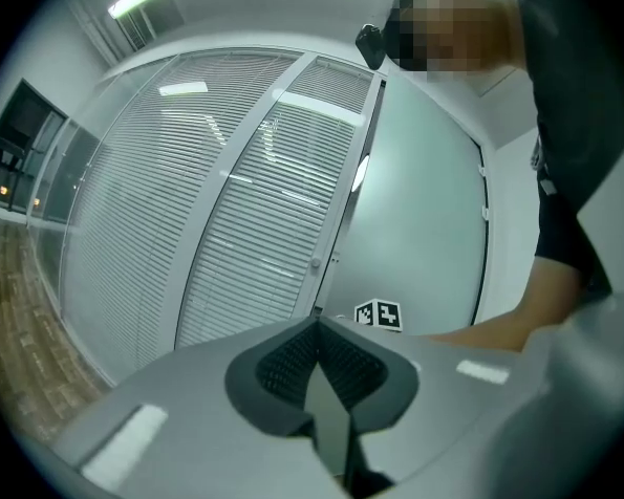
In this image, the depth of pixel x=217, y=163 is roughly 50 cm.
The distance from the camera to the door at x=425, y=207 is 56 cm.
The camera is separated from pixel x=263, y=182 by 51 cm.
Measured from the camera, pixel x=400, y=266 is 54 cm away.
